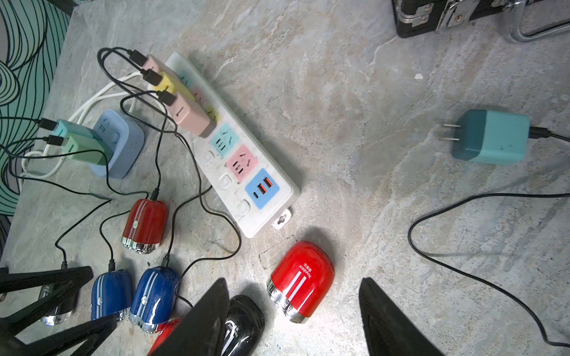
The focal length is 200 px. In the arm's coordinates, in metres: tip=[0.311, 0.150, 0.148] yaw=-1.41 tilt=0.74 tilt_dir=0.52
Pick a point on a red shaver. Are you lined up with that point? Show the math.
Red shaver: pixel (299, 282)
Where the gripper would land if lowered vertically: (329, 251)
Gap right in the image ≈ -0.027 m
Gap up in the image ≈ -0.027 m
Image right, in the arm's axes = (cos(yaw), sin(yaw)) = (cos(-1.41), sin(-1.41)) = (0.160, -0.987)
Image up, in the arm's axes = (-sin(yaw), cos(yaw)) = (0.987, 0.160)
Move = gap right × image right + gap up × image up = -0.027 × (0.160, -0.987) + (-0.027) × (0.987, 0.160) = (-0.031, 0.022) m
New position = tip + move = (0.311, 0.150) + (-0.031, 0.022) = (0.280, 0.172) m
Length of the move = √((-0.031)² + 0.022²) = 0.038 m
Lined up (within 0.02 m)? 0.038 ≥ 0.02, so no
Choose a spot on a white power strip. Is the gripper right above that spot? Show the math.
White power strip: pixel (256, 189)
Where the gripper would land if lowered vertically: (329, 251)
Gap right in the image ≈ -0.079 m
Gap up in the image ≈ 0.064 m
Image right, in the arm's axes = (cos(yaw), sin(yaw)) = (cos(-1.41), sin(-1.41)) = (0.160, -0.987)
Image up, in the arm's axes = (-sin(yaw), cos(yaw)) = (0.987, 0.160)
Move = gap right × image right + gap up × image up = -0.079 × (0.160, -0.987) + 0.064 × (0.987, 0.160) = (0.051, 0.088) m
New position = tip + move = (0.311, 0.150) + (0.051, 0.088) = (0.362, 0.238) m
Length of the move = √(0.051² + 0.088²) = 0.102 m
Lined up (within 0.02 m)? 0.102 ≥ 0.02, so no
